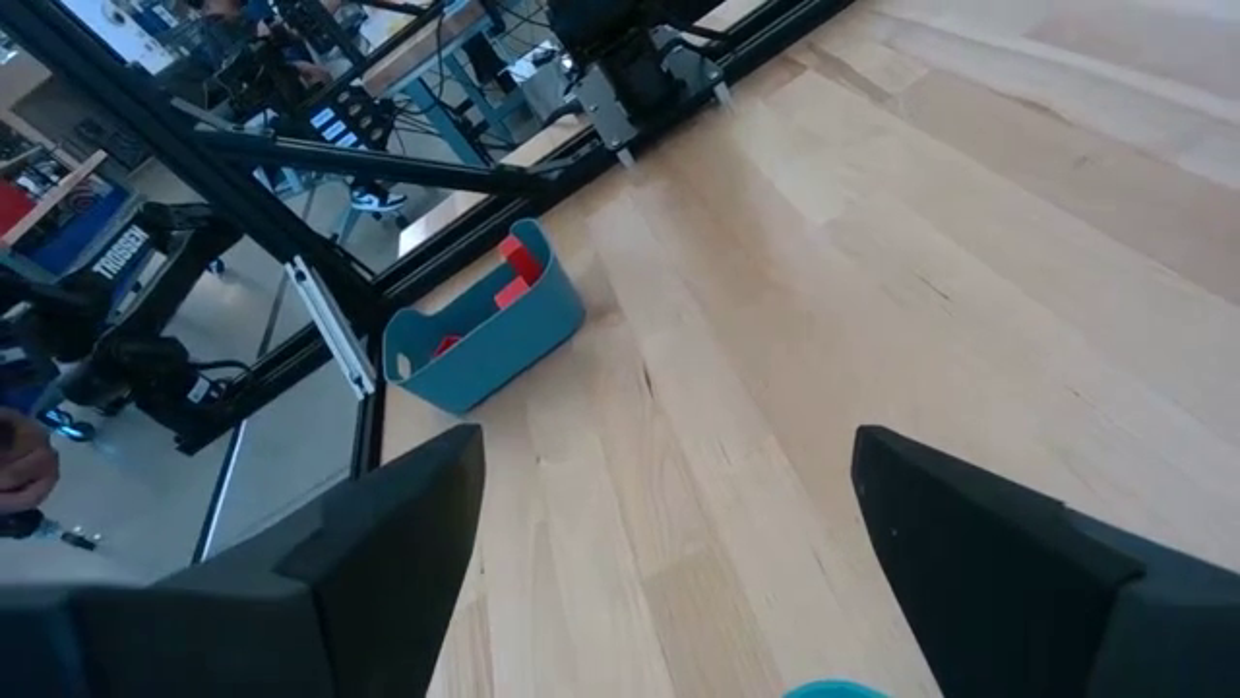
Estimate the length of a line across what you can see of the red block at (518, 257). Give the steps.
Actual size ≈ 3.5 cm
Opposite edges: (502, 241), (538, 277)
Size in pixels = √((538 − 502)² + (277 − 241)²) = 51 px
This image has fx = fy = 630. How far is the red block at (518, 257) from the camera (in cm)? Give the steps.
Distance = focal length × actual size / size in pixels = 630 × 3.5 / 51 = 43.2 cm
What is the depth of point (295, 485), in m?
2.206
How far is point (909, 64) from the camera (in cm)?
46.5
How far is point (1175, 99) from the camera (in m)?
0.329
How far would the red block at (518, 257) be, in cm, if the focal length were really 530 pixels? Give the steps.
Distance = focal length × actual size / size in pixels = 530 × 3.5 / 51 = 36.4 cm
